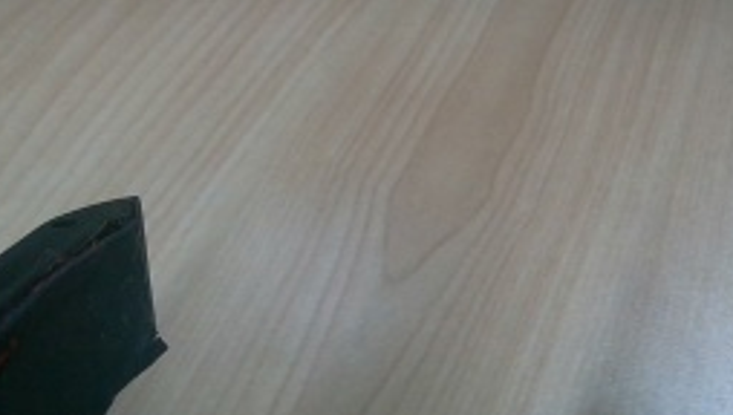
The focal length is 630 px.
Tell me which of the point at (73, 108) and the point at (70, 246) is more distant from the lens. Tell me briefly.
The point at (73, 108), it's more distant.
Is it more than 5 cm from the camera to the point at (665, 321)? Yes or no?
Yes.
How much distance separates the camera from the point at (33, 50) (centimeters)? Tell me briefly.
Depth: 20.1 cm.
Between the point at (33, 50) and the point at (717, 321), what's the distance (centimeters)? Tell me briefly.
Approximately 20.6 cm.
